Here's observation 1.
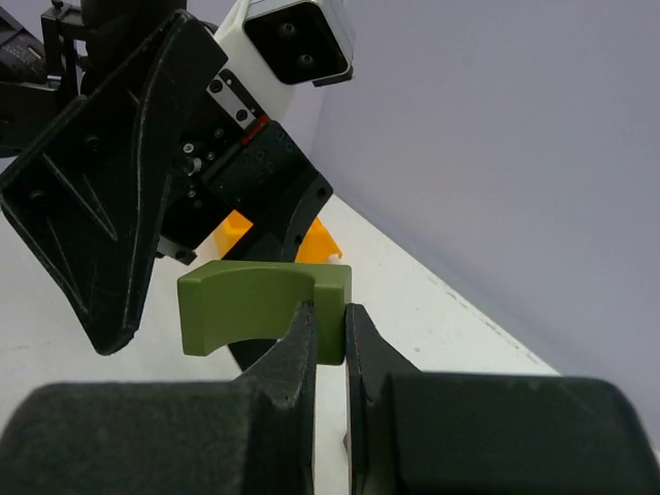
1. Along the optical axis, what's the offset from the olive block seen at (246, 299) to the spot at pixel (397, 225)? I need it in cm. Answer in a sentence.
Relative to the camera, the spot at pixel (397, 225) is deeper than the olive block seen at (246, 299) by 62.0 centimeters.
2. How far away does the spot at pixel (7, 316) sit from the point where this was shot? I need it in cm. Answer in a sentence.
Relative to the camera, the spot at pixel (7, 316) sits at a depth of 42.7 centimeters.
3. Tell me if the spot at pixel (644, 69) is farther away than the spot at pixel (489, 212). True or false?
false
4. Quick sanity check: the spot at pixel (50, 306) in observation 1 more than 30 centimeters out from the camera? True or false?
true
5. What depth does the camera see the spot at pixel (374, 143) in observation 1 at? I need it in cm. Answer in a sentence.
The camera sees the spot at pixel (374, 143) in observation 1 at a depth of 78.1 centimeters.
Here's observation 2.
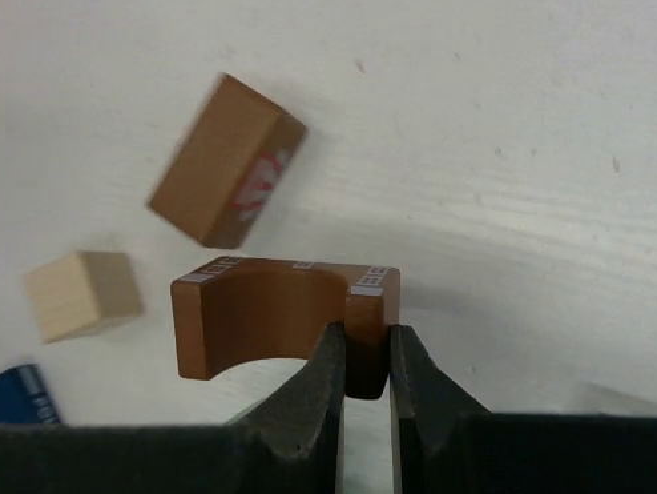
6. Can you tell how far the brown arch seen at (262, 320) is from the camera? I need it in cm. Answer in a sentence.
The brown arch seen at (262, 320) is at a depth of 16.1 centimeters.
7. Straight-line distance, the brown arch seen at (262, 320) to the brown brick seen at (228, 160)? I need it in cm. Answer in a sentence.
The brown brick seen at (228, 160) lies at a distance from the brown arch seen at (262, 320) of about 6.5 centimeters.
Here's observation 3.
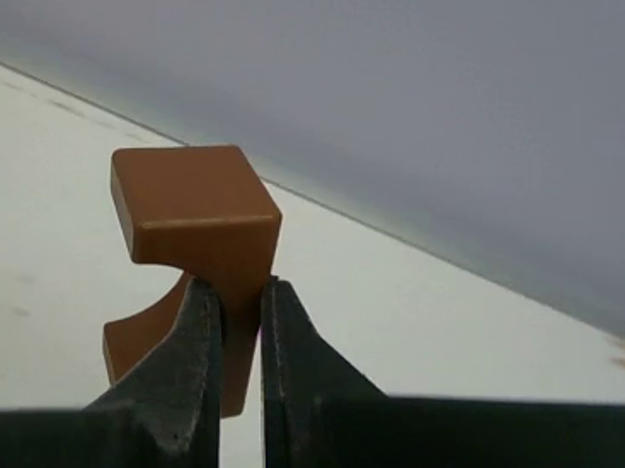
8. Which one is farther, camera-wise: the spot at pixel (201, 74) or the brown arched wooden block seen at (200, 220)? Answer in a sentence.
In terms of distance to the camera, between the spot at pixel (201, 74) and the brown arched wooden block seen at (200, 220) the larger belongs to the spot at pixel (201, 74).
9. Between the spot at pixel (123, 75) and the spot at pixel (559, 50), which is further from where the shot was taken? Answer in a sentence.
Of the spot at pixel (559, 50) and the spot at pixel (123, 75), the more distant from the viewpoint is the spot at pixel (123, 75).
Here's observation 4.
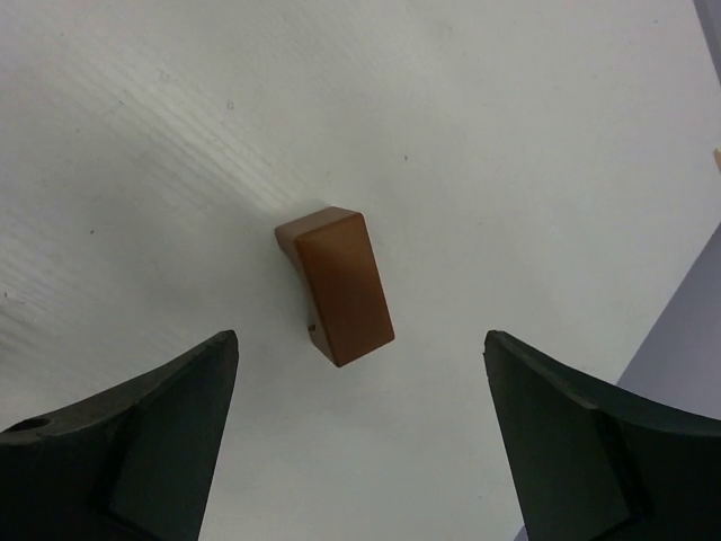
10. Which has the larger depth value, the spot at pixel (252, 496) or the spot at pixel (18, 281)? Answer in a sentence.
Between the spot at pixel (252, 496) and the spot at pixel (18, 281), the object deeper in the scene is the spot at pixel (252, 496).
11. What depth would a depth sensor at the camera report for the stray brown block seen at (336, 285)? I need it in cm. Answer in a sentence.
Along the camera's viewing axis, the stray brown block seen at (336, 285) is 17.1 centimeters out.
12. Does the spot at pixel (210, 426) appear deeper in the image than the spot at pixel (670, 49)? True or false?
false
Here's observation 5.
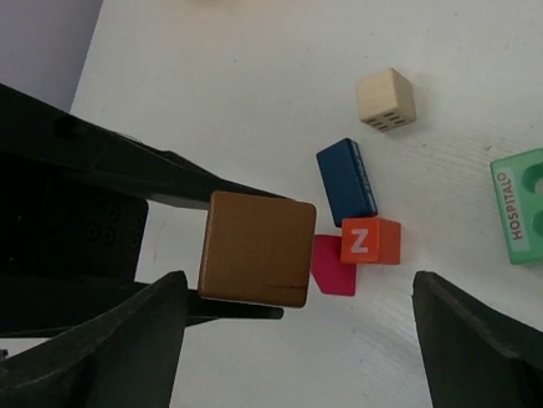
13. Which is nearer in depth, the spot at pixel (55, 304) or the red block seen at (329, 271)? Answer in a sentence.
The spot at pixel (55, 304) and the red block seen at (329, 271) differ in depth, and the closer of them is the spot at pixel (55, 304).
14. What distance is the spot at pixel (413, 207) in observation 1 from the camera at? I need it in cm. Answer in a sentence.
Judging by eye, the spot at pixel (413, 207) in observation 1 is 75.0 centimeters from the camera.
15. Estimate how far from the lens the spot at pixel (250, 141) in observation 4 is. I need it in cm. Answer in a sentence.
The picture puts the spot at pixel (250, 141) in observation 4 at a depth of 17.0 centimeters.
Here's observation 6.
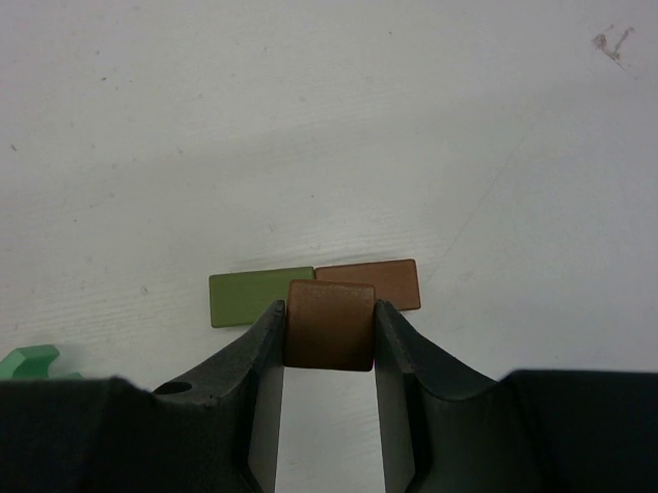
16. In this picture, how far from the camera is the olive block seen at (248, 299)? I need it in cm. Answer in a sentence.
From the lens, the olive block seen at (248, 299) is about 22.6 centimeters away.
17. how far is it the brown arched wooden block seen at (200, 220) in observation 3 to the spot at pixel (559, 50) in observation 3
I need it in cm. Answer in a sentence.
As the crow flies, the brown arched wooden block seen at (200, 220) in observation 3 to the spot at pixel (559, 50) in observation 3 is 44.7 centimeters.
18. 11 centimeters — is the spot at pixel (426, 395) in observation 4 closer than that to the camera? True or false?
false
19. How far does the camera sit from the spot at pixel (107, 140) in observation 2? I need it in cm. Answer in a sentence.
Looking through the camera, the spot at pixel (107, 140) in observation 2 is about 24.5 centimeters away.
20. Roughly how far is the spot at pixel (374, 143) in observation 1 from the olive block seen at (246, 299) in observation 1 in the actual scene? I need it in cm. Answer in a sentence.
The actual distance between the spot at pixel (374, 143) in observation 1 and the olive block seen at (246, 299) in observation 1 is close to 66.6 centimeters.
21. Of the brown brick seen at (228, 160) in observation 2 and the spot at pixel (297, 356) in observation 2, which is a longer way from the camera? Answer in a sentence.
Given the brown brick seen at (228, 160) in observation 2 and the spot at pixel (297, 356) in observation 2, the farther one from the lens is the brown brick seen at (228, 160) in observation 2.
